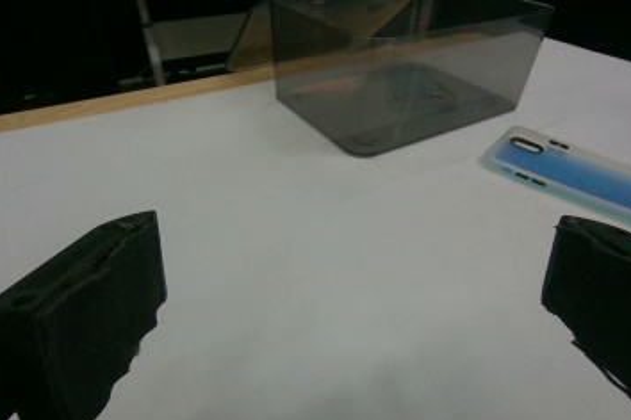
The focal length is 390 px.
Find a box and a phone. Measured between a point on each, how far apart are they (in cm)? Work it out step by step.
Box: pixel (400, 70), depth ~ 29.5 cm
Phone: pixel (605, 184), depth ~ 31.3 cm
Difference across the image ~ 19.2 cm
Depth difference = 31.3 - 29.5 = 1.8 cm
Distance = sqrt(difference across the image**2 + depth difference**2) = sqrt(19.2**2 + 1.8**2) = 19.3 cm
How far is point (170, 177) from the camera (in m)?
0.31
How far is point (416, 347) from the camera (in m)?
0.20
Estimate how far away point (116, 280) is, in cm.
7.0
